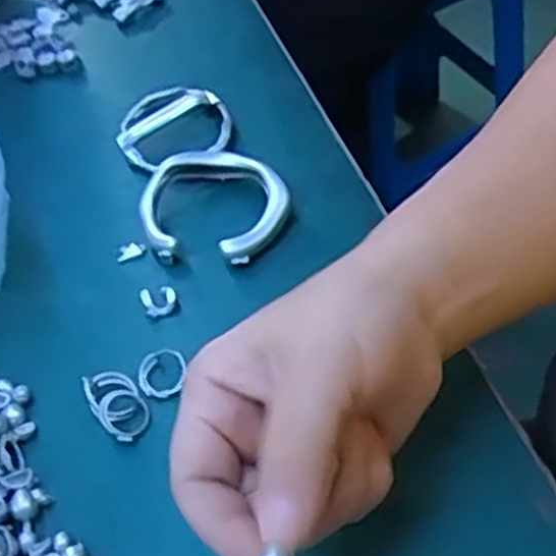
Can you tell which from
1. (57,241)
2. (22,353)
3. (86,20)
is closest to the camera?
(22,353)

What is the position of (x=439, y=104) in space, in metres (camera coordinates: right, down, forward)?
(0.287, -0.303, 1.470)

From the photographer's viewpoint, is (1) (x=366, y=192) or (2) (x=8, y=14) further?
(2) (x=8, y=14)

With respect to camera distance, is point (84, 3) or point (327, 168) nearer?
point (327, 168)

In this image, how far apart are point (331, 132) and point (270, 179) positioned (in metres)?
0.055

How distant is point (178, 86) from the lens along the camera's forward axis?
1.543 feet

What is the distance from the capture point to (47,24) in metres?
0.527

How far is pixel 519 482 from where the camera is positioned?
0.301 metres

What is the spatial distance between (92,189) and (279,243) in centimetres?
10.9

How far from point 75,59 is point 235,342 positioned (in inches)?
11.84

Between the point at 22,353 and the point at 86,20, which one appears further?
the point at 86,20

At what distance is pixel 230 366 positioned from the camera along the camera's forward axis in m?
0.259

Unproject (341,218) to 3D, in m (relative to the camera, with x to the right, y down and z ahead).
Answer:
(0.031, -0.028, 0.401)

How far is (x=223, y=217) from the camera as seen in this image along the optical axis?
0.416 m

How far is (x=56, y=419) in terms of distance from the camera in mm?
352

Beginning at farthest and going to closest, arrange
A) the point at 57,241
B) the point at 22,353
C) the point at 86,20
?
1. the point at 86,20
2. the point at 57,241
3. the point at 22,353

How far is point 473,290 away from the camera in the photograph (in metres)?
0.291

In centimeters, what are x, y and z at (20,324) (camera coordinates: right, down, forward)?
(-11.8, 2.2, 38.7)

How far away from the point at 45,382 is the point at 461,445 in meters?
0.182

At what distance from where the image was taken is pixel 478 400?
326 mm

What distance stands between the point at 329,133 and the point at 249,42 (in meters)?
0.091

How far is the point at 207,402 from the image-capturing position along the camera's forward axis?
0.256 meters

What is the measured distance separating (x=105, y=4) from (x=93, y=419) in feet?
0.960
